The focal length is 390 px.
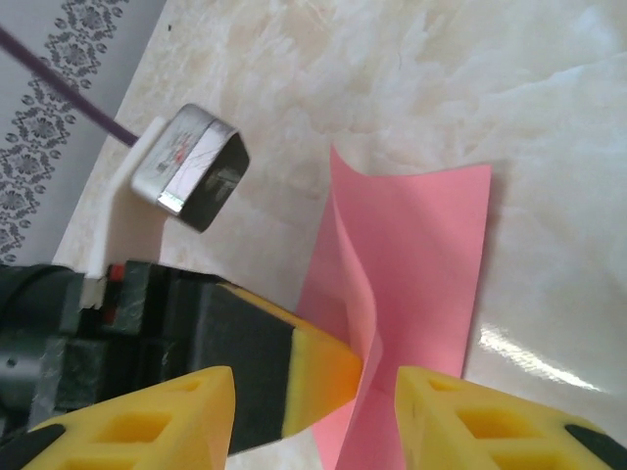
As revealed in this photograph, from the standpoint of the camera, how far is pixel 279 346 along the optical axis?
127 millimetres

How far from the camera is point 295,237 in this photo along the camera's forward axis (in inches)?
8.95

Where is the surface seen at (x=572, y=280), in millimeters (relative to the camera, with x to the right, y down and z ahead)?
(88, 14, 129)

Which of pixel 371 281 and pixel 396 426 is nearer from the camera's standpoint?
pixel 396 426

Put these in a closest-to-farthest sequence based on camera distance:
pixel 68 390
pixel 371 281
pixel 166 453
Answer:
pixel 166 453, pixel 68 390, pixel 371 281

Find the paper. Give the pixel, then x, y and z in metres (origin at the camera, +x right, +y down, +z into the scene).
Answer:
(421, 236), at (0.048, -0.001, 0.172)

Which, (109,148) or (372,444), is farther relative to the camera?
(109,148)

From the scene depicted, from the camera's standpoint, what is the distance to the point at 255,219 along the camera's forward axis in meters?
0.258

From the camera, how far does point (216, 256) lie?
0.278 m

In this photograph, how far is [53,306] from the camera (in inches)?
5.25

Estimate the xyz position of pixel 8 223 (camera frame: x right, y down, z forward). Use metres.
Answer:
(-0.452, -0.023, 0.564)

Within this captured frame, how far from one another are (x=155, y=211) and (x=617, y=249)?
6.65 inches

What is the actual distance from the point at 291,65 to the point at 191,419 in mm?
269

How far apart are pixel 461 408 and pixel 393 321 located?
101 mm

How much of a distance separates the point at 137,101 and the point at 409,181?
1.491 feet

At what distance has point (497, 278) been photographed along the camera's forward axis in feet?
0.479

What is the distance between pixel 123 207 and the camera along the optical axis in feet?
0.466

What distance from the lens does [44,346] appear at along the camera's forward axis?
125mm
